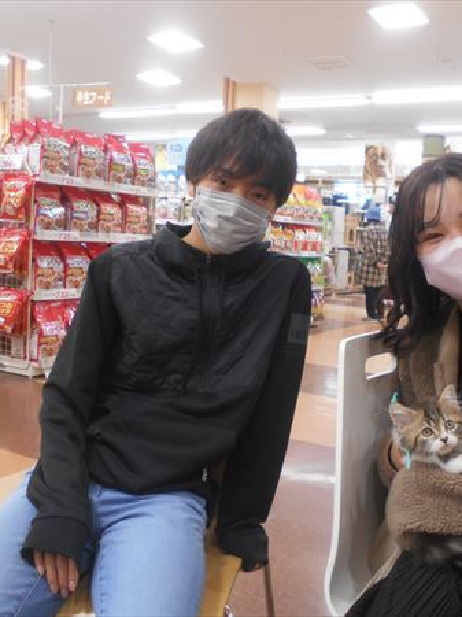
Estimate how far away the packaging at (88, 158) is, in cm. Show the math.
Opposite edges: (90, 133), (90, 179)
Physical size ≈ 34.6 cm
Apparent size = 179 - 133 = 46 px
Focal length ≈ 620 px
Depth = focal length * physical size / apparent size = 620 * 34.6 / 46 = 466.3 cm
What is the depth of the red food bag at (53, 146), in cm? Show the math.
Opposite edges: (52, 122), (56, 174)
Physical size ≈ 36.1 cm
Apparent size = sqrt((56 - 52)^2 + (174 - 122)^2) = 52 px
Depth = focal length * physical size / apparent size = 620 * 36.1 / 52 = 430.4 cm
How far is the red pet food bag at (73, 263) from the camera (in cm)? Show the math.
Opposite edges: (73, 243), (79, 289)
Physical size ≈ 34.4 cm
Apparent size = sqrt((79 - 73)^2 + (289 - 243)^2) = 46 px
Depth = focal length * physical size / apparent size = 620 * 34.4 / 46 = 463.7 cm
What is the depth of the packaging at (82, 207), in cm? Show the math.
Opposite edges: (78, 188), (84, 232)
Physical size ≈ 33.3 cm
Apparent size = sqrt((84 - 78)^2 + (232 - 188)^2) = 44 px
Depth = focal length * physical size / apparent size = 620 * 33.3 / 44 = 469.2 cm
